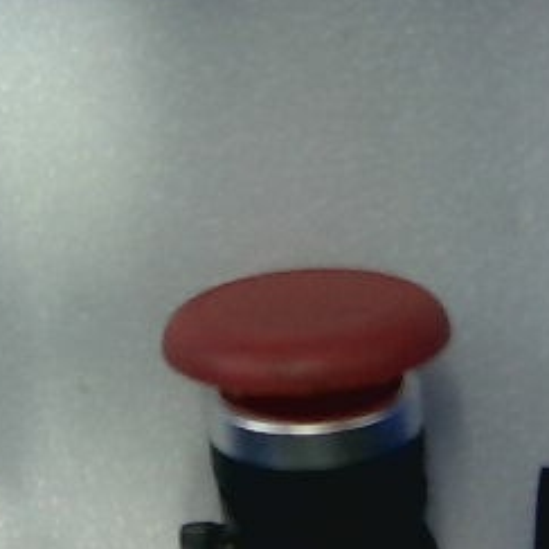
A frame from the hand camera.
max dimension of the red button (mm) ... 36
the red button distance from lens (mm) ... 130
